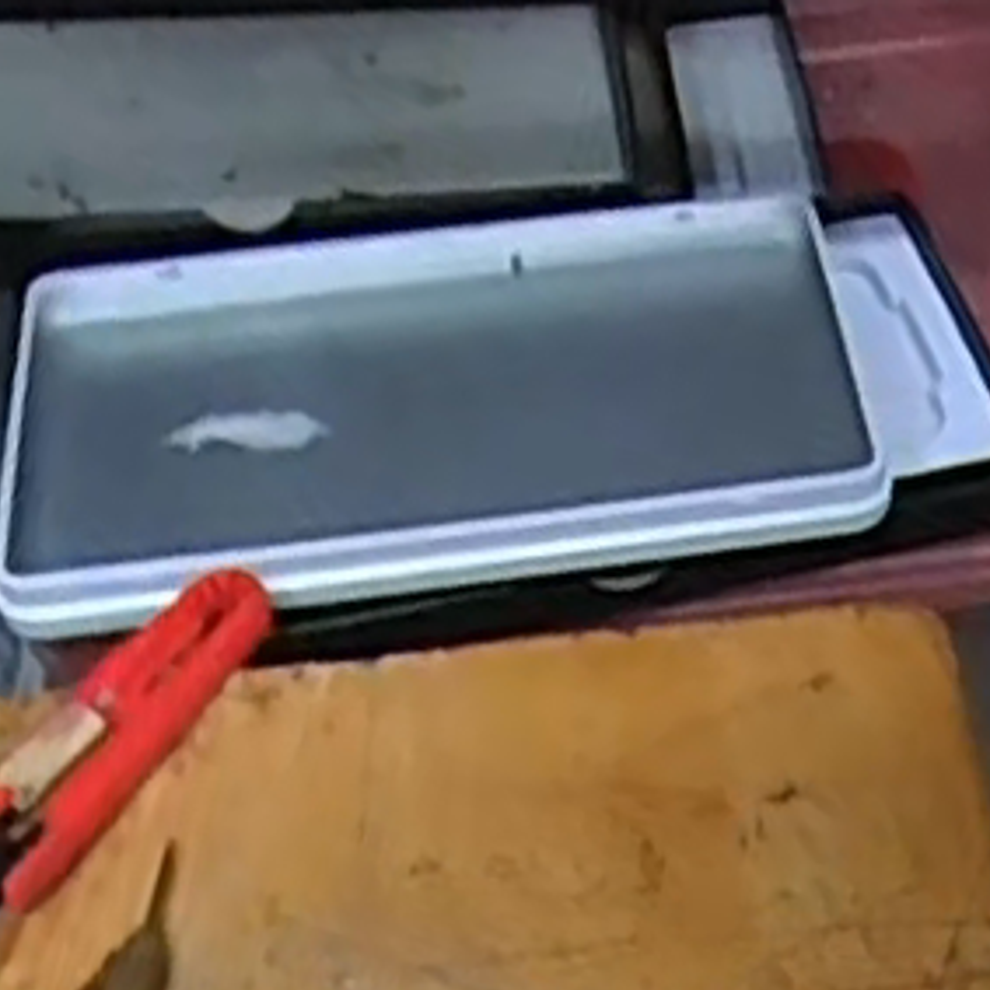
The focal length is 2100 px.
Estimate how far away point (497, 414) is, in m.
0.443
